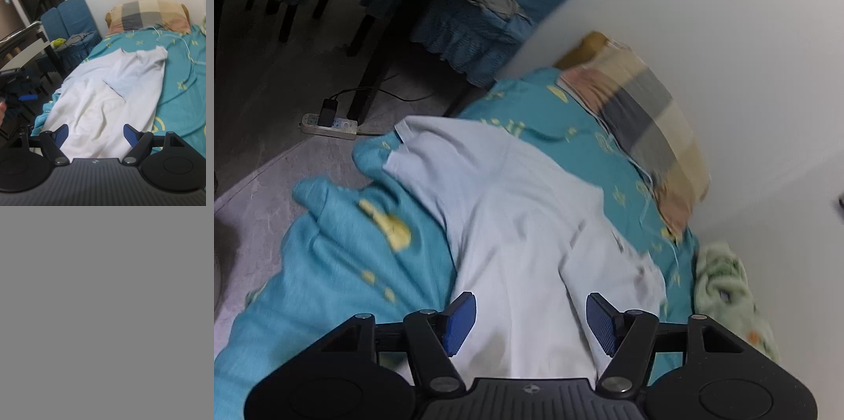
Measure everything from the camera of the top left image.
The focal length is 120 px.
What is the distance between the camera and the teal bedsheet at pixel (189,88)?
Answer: Approx. 29.8 cm.
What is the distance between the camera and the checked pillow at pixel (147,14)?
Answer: Approx. 70.0 cm.
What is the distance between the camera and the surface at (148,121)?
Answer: Approx. 24.1 cm.
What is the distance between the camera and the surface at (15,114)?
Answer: Approx. 96.7 cm.
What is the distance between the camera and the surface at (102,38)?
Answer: Approx. 130.4 cm.
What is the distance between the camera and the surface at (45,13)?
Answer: Approx. 106.9 cm.
